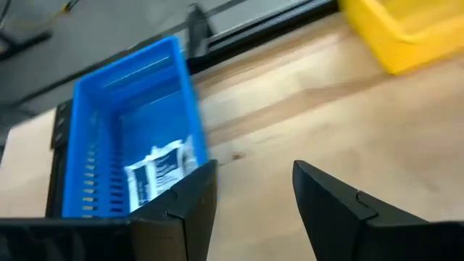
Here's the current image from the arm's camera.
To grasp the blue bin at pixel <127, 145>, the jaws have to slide left.
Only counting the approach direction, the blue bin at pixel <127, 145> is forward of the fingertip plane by 4.7 in.
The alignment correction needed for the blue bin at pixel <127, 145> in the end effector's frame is 4.6 in left and 1.4 in down.
